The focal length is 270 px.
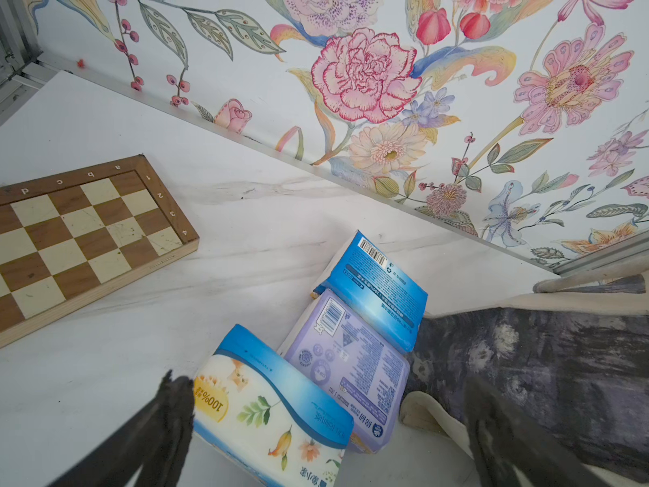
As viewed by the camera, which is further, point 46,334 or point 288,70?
point 288,70

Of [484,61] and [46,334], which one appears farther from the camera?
[484,61]

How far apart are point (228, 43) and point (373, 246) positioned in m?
0.32

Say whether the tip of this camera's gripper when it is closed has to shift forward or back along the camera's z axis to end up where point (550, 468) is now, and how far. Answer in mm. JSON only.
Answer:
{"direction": "back", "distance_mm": 37}

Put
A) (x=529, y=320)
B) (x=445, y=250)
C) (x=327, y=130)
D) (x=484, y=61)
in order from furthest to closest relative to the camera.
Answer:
(x=445, y=250) → (x=327, y=130) → (x=484, y=61) → (x=529, y=320)

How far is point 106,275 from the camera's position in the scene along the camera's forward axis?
0.26 m

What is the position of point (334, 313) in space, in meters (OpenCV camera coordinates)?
(0.011, 0.074, 0.312)

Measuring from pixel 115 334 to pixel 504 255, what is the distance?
740 mm

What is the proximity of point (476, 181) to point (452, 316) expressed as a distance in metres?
0.31

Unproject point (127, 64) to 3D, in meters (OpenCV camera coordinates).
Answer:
(-0.282, -0.241, 0.392)

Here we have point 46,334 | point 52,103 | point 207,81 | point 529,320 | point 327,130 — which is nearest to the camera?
point 46,334

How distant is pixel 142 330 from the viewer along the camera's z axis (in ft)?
0.91

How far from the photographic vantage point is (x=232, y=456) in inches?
7.95

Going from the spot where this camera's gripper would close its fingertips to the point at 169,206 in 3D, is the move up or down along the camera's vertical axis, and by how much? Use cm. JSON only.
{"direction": "up", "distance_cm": 8.8}

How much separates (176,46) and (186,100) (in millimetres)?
75

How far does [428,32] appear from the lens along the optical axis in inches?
13.73

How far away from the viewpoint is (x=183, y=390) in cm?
9.1

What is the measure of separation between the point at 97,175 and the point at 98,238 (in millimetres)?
71

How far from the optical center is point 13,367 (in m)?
0.23

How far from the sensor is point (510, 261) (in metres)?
0.65

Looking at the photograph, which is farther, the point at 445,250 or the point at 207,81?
the point at 445,250

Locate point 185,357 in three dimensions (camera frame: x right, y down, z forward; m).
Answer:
(-0.140, 0.108, 0.282)

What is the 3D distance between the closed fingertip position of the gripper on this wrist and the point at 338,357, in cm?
20.5

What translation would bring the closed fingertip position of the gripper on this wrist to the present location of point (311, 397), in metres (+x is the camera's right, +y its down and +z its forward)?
(-0.013, 0.072, 0.135)

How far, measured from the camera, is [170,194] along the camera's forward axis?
1.042 feet

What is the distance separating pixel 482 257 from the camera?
0.60 metres

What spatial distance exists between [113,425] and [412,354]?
34.1 cm
